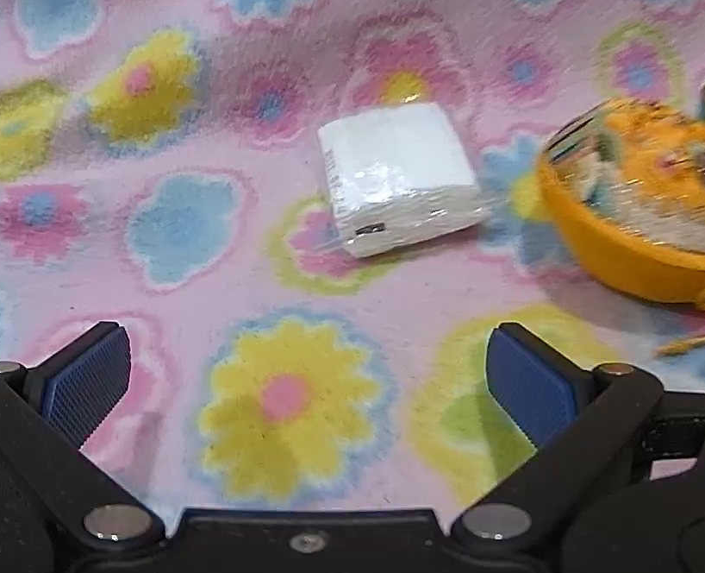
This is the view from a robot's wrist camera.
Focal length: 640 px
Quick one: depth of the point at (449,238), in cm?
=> roughly 21.9 centimetres
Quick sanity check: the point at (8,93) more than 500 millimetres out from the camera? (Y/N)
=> N
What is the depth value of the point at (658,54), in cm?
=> roughly 26.0 centimetres
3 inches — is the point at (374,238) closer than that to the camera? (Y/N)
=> N
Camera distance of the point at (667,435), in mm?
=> roughly 92 millimetres
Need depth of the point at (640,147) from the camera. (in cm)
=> roughly 16.0 centimetres
